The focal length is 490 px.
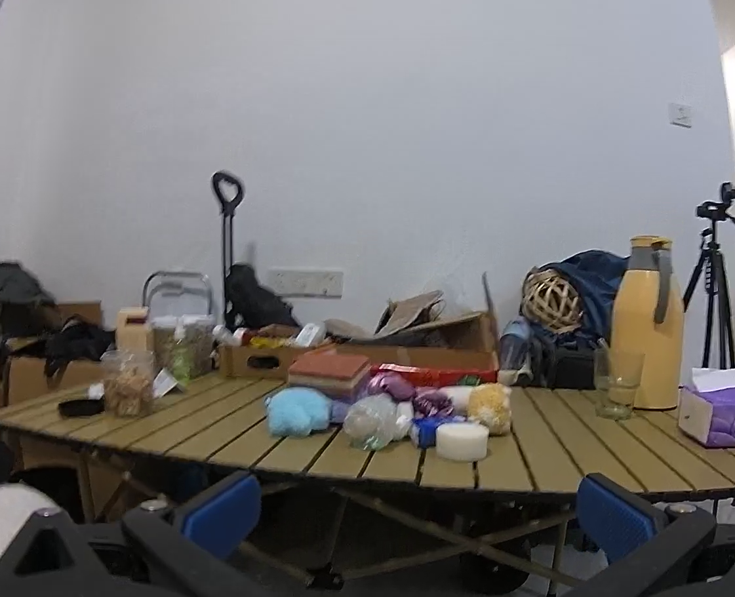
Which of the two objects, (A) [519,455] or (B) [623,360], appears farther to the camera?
(B) [623,360]

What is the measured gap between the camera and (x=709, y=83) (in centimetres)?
137.3

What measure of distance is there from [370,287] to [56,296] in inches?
52.71

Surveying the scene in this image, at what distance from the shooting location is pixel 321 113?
1.60m

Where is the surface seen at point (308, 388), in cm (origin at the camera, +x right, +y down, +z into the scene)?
(-8.3, 12.3, 66.9)

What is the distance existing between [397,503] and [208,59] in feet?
5.73

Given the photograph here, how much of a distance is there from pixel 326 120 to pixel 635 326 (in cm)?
122.6

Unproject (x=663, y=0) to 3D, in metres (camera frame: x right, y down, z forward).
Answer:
(1.095, -1.231, 1.391)

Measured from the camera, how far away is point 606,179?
1.45 metres

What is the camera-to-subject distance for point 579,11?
57.04 inches

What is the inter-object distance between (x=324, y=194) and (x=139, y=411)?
108.1 cm

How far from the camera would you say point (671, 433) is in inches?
23.32

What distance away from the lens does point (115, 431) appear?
0.58 m

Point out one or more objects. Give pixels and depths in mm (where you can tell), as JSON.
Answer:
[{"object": "table", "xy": [551, 453], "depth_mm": 539}, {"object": "light blue plush", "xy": [297, 411], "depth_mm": 607}, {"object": "clear crumpled bag", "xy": [372, 423]}, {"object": "yellow puff", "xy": [489, 405], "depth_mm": 612}, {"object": "white round sponge", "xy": [463, 441], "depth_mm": 521}]

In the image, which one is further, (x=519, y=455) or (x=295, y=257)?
(x=295, y=257)

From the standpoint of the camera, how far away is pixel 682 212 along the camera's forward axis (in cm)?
140.3

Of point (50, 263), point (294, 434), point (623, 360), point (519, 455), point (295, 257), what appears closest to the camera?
point (519, 455)

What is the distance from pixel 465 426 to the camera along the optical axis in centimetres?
55.0
